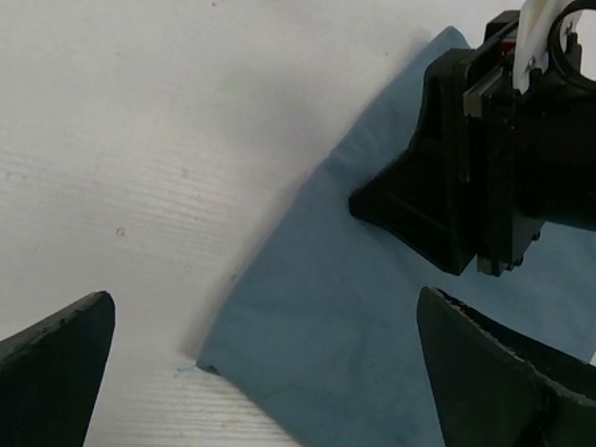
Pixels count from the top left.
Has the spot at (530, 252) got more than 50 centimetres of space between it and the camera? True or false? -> False.
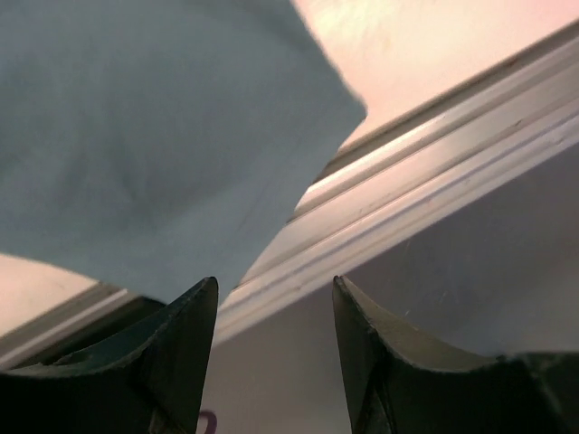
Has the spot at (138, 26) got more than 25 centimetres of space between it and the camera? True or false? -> False.
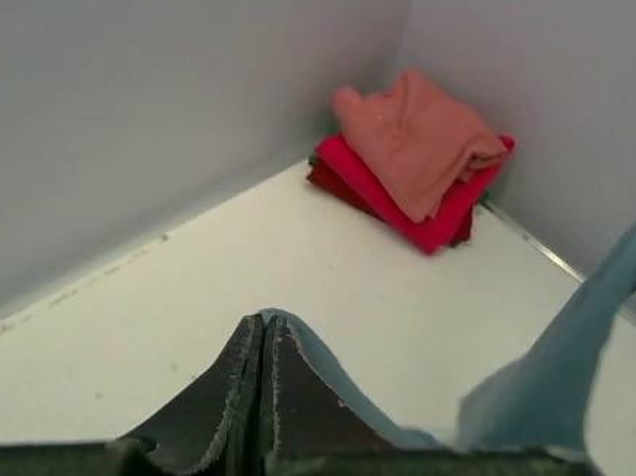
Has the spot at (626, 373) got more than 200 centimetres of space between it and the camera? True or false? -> False.
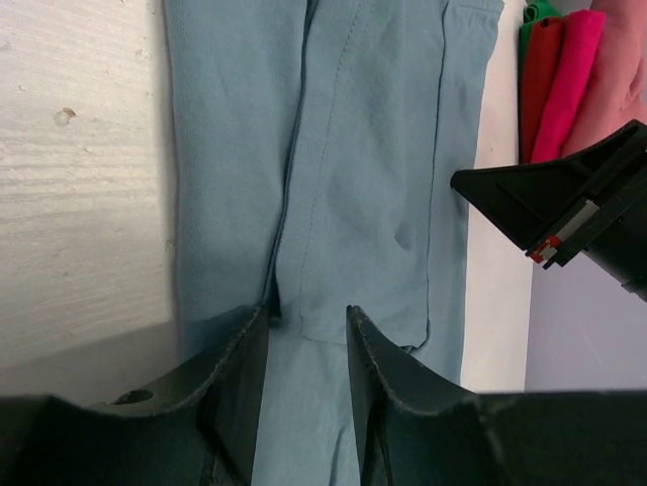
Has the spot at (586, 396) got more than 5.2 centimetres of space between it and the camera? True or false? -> False.
